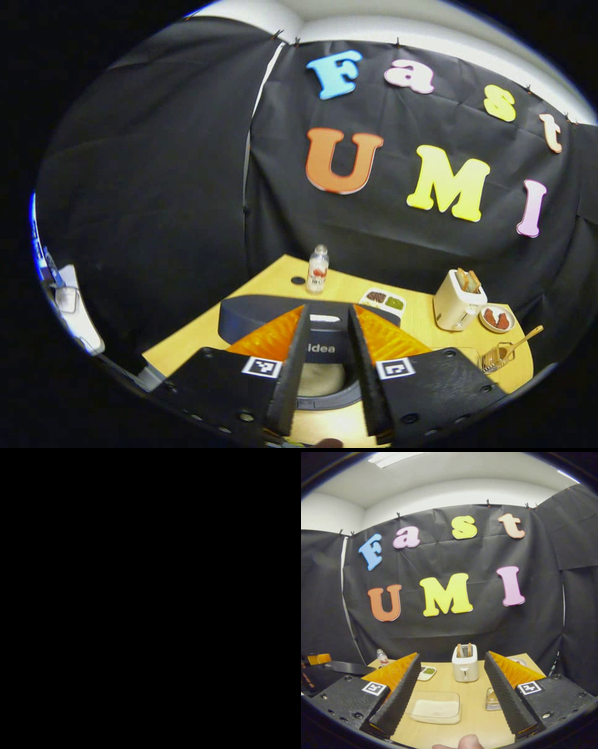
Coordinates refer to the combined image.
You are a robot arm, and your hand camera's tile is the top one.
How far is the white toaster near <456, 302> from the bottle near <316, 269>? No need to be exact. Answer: 43 cm
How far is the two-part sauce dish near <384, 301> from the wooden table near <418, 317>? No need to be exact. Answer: 14 cm
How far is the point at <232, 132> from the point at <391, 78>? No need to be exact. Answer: 76 cm
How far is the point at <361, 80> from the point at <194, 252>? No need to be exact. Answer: 114 cm
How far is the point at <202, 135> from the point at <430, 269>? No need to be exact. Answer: 115 cm
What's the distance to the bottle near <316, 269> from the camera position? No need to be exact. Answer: 58 cm
